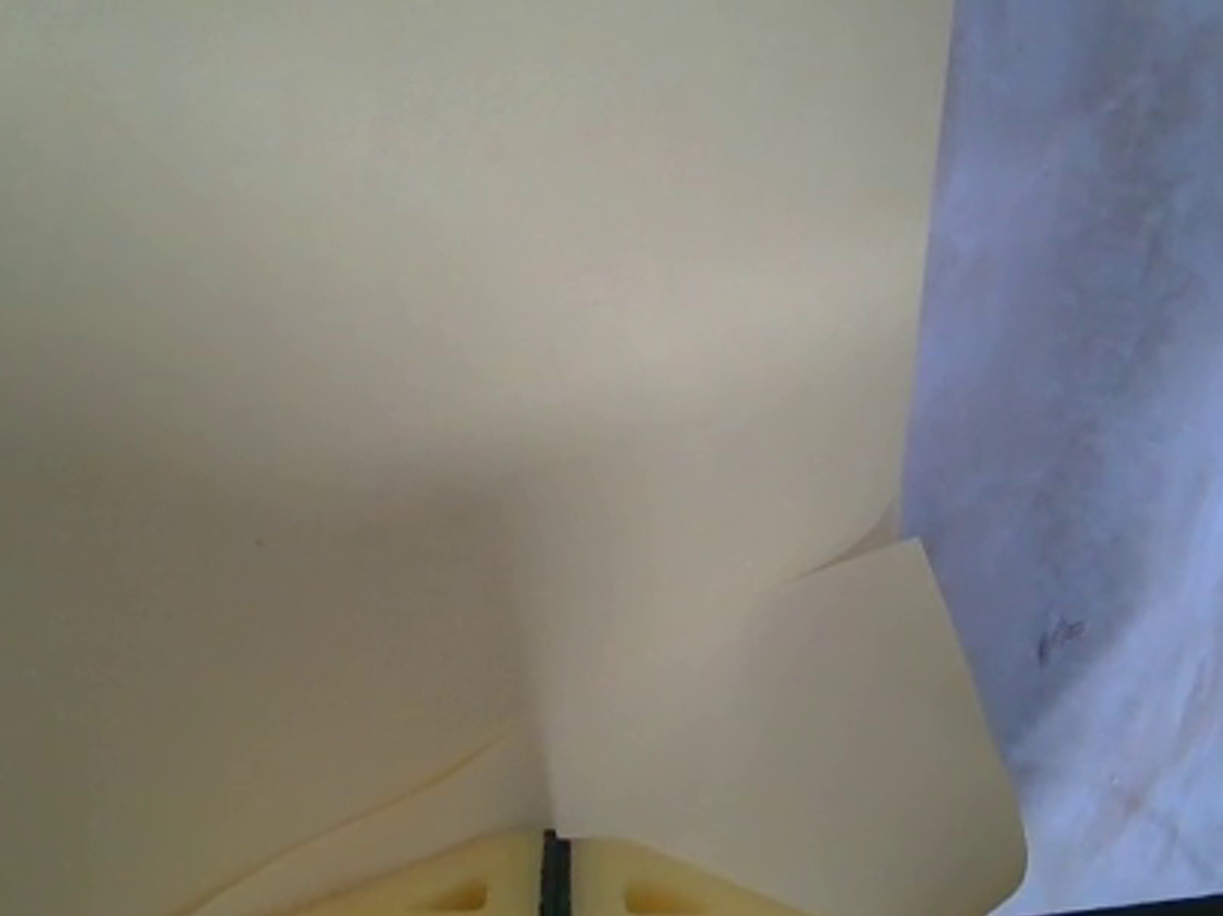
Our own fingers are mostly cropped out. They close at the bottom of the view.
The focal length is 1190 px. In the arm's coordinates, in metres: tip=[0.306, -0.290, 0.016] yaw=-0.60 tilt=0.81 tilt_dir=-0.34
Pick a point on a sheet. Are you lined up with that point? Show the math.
Sheet: at (268, 331)
Where the gripper would land, going straight down: (532, 879)
Error right in the image ≈ -0.021 m
Error up in the image ≈ 0.047 m
Image right, in the arm's axes = (cos(yaw), sin(yaw)) = (cos(-0.60), sin(-0.60)) = (0.825, -0.565)
Image up, in the arm's axes = (-sin(yaw), cos(yaw)) = (0.565, 0.825)
Move = error right × image right + error up × image up = -0.021 × (0.825, -0.565) + 0.047 × (0.565, 0.825) = (0.009, 0.051) m
Goal = tip + move = (0.306, -0.290) + (0.009, 0.051) = (0.315, -0.239) m
Distance to move = √(0.009² + 0.051²) = 0.052 m
Lined up (within 0.02 m)? 0.052 ≥ 0.02, so no
